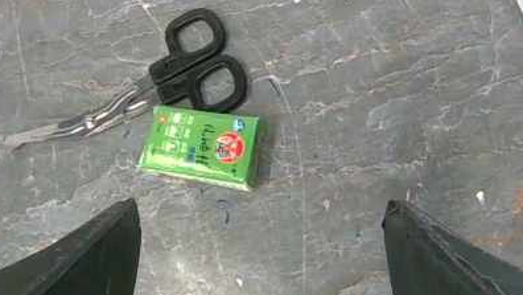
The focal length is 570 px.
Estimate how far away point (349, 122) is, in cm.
28.9
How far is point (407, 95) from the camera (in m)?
0.285
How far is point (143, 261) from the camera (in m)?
0.300
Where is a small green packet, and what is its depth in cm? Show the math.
Location: (201, 146)
Endpoints: (150, 133), (256, 155)
Apparent size = √((256 - 150)² + (155 - 133)²) = 108 px
Actual size ≈ 5.7 cm
Distance = focal length × actual size / apparent size = 570 × 5.7 / 108 = 30.1 cm
